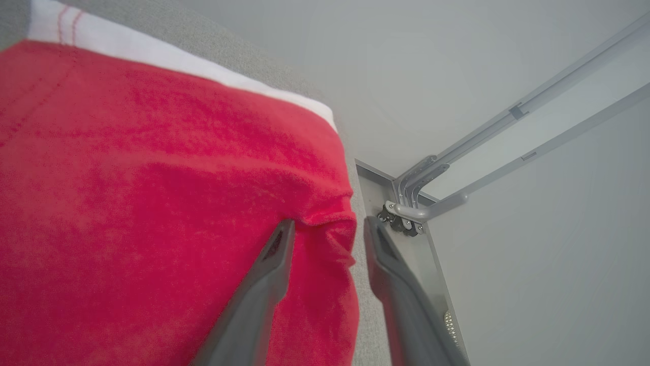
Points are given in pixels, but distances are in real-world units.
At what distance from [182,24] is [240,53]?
5.6cm

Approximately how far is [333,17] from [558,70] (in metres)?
0.56

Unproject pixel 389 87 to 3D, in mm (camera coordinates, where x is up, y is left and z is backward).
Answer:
(276, -156, -601)

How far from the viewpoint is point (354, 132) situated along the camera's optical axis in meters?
0.71

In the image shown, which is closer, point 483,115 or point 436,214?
point 483,115

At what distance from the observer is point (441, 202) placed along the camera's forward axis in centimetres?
82.9

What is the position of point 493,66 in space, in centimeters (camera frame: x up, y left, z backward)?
(31.4, -39.1, -56.5)

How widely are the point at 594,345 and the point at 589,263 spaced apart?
0.523ft

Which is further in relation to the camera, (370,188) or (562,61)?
(370,188)

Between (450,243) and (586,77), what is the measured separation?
0.54m

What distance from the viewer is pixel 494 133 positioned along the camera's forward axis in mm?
737

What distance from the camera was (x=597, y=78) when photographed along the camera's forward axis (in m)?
0.58

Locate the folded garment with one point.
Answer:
(152,178)

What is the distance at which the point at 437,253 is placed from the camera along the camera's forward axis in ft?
2.59

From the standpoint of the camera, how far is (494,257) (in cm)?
65.7

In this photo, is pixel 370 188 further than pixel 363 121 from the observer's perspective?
Yes

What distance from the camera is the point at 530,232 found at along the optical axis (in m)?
0.61

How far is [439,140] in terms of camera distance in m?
0.75
